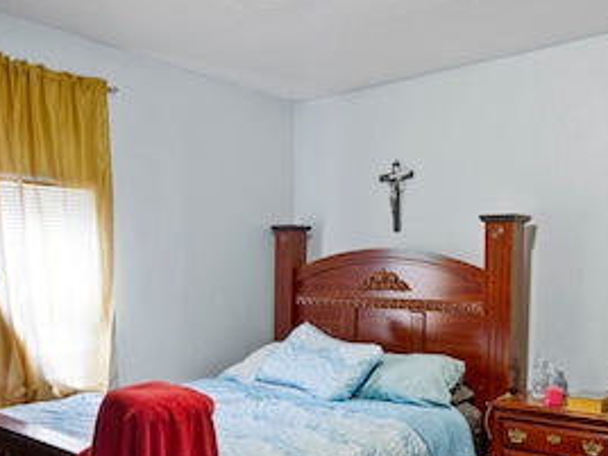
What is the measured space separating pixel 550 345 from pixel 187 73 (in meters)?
2.57

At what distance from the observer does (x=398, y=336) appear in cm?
384

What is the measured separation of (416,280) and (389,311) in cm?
25

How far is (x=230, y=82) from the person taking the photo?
4.32m

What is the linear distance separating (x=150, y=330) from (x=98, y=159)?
0.98m

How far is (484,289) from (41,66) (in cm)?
247

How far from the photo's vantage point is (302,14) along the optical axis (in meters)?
3.19

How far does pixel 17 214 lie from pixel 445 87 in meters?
2.43

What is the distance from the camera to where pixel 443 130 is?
157 inches

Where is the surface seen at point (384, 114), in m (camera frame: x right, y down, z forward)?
(0.51, -0.70, 4.26)

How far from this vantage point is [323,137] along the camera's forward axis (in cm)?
460

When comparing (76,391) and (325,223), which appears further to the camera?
(325,223)

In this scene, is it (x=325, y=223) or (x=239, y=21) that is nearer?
(x=239, y=21)

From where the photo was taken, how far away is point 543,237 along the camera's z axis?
3540 mm

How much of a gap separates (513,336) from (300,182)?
1.91 m

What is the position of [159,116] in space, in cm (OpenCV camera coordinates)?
(-81, -62, 390)

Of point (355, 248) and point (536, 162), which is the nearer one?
point (536, 162)

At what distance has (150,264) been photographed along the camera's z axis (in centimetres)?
379

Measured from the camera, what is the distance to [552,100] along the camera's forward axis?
357 cm

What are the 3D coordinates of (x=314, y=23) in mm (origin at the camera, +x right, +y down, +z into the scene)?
(51, -963, 3300)

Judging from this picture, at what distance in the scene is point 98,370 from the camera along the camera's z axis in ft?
11.1
